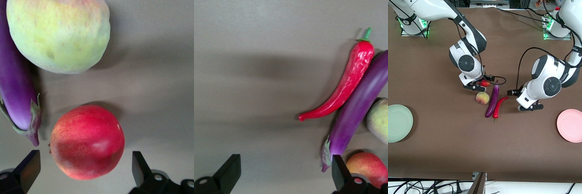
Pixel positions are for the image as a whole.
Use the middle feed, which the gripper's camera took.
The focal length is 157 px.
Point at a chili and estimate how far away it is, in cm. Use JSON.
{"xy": [340, 87], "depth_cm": 24.4}
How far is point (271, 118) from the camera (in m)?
0.260
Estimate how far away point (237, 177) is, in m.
0.144
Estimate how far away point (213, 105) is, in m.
0.234
